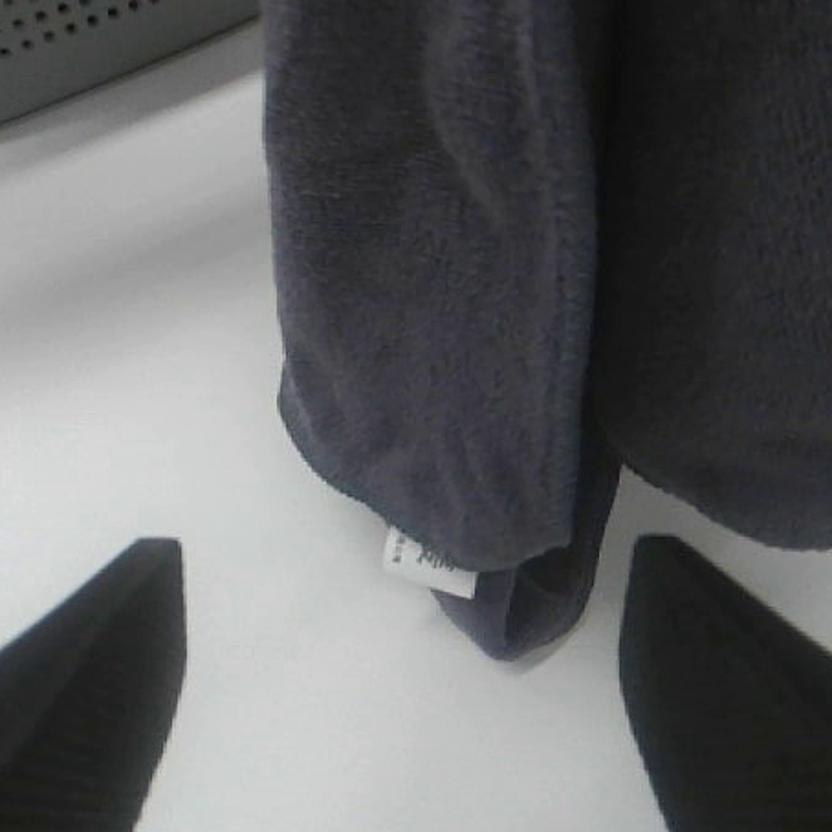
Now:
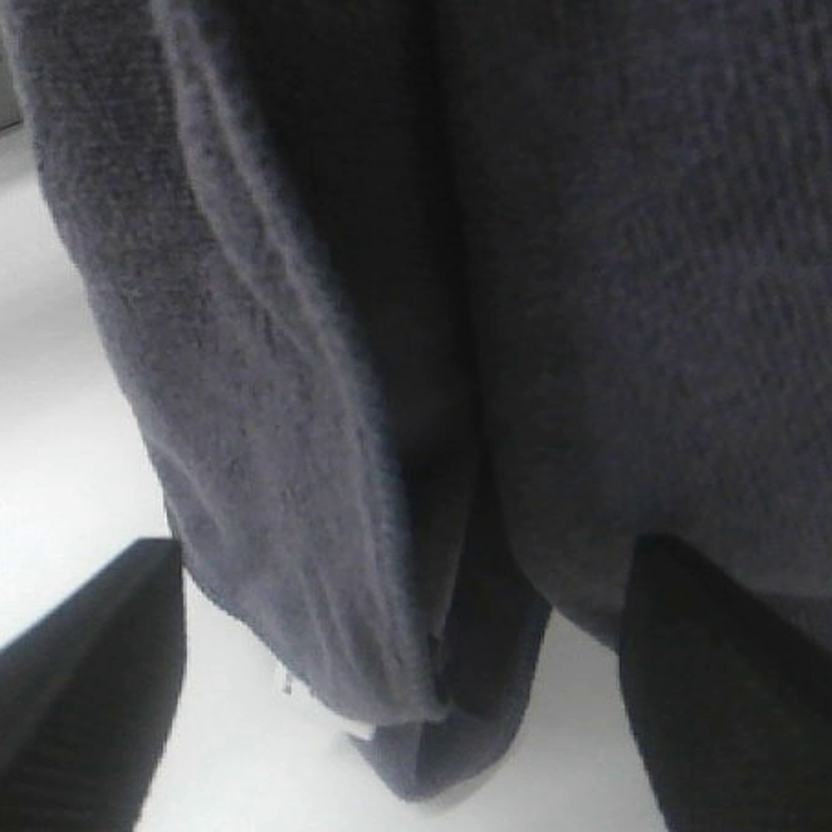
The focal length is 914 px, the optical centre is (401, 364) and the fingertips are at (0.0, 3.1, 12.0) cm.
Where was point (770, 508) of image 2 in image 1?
out of view
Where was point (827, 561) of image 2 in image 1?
out of view
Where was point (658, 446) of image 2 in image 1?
[770, 301]
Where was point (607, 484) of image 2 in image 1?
[720, 340]
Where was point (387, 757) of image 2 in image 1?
[480, 619]
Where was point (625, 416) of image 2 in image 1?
[747, 275]
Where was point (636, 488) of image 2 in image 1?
[745, 341]
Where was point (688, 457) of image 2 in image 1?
[793, 310]
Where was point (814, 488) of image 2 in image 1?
out of view
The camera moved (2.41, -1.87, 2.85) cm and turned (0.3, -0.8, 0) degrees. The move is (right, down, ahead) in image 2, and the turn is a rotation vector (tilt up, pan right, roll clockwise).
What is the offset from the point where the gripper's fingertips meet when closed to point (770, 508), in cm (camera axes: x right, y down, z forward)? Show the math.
In image 1: out of view, so can't triangulate
Depth: about 10.5 cm
Right of the camera = (x - centre x) * depth / focal length = (770 - 401) * 10.5 / 914 = 4.2 cm
Down from the camera = (y - centre y) * depth / focal length = (508 - 364) * 10.5 / 914 = 1.7 cm
From the fingertips = (right, down, depth) - fingertips = (4.2, 1.7, 10.5) - (0.0, 3.1, 12.0) = (4.2, -1.4, -1.5) cm
Would closing now pinch that exact spot? no
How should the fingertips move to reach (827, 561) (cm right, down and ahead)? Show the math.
In image 1: out of view, so can't triangulate
Depth: about 10.6 cm
Right of the camera = (x - centre x) * depth / focal length = (827 - 401) * 10.6 / 914 = 4.9 cm
Down from the camera = (y - centre y) * depth / focal length = (561 - 364) * 10.6 / 914 = 2.3 cm
From the fingertips = (right, down, depth) - fingertips = (4.9, 2.3, 10.6) - (0.0, 3.1, 12.0) = (4.9, -0.8, -1.4) cm
Would closing now pinch that exact spot? maybe
